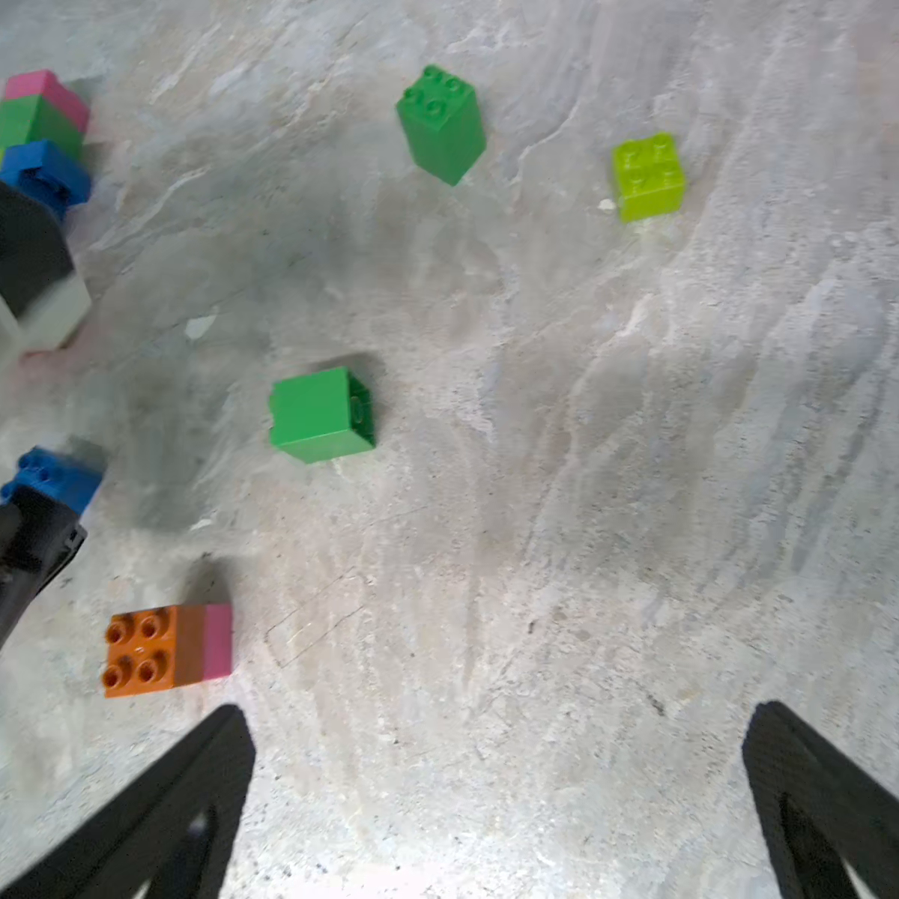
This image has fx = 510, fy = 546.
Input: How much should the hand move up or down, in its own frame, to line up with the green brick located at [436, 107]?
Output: The up/down move of the end effector in its own frame that lines it up with the green brick located at [436, 107] is 0.12 m up.
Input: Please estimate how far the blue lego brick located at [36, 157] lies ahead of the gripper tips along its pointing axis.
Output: Around 0.30 m forward.
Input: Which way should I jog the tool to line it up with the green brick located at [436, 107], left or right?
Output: Confirmed: left.
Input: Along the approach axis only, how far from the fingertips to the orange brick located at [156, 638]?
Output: That'd be 0.09 m.
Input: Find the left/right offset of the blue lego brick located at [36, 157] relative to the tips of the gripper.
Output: For the blue lego brick located at [36, 157]: 0.29 m left.
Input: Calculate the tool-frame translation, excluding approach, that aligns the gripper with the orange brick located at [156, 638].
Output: To line the gripper up with the orange brick located at [156, 638] in its own frame, it should move 0.14 m left and 0.08 m down.
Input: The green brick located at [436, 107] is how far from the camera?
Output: It's 0.27 m away.
